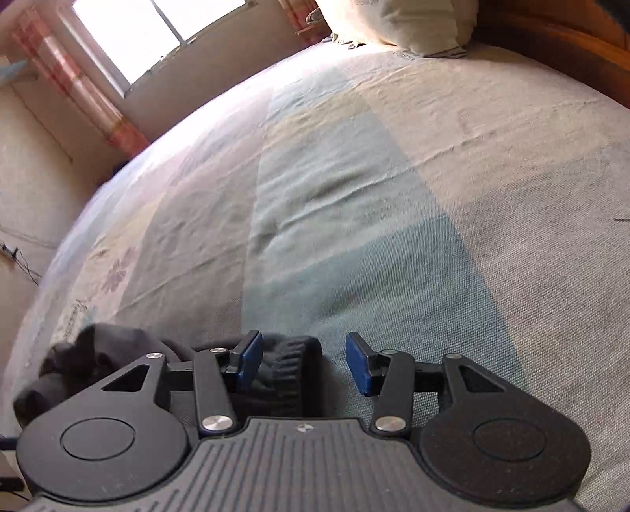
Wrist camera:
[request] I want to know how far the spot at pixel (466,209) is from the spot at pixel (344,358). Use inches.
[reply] The distance is about 5.3 inches.
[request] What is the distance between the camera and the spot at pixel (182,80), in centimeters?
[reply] Its depth is about 191.6 centimeters.
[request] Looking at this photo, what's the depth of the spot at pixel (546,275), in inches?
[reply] It's about 5.1 inches away.
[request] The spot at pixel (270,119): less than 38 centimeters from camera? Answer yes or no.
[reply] No.
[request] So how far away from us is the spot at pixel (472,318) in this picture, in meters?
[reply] I'd estimate 0.143 meters.
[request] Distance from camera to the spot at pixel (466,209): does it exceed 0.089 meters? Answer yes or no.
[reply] Yes.
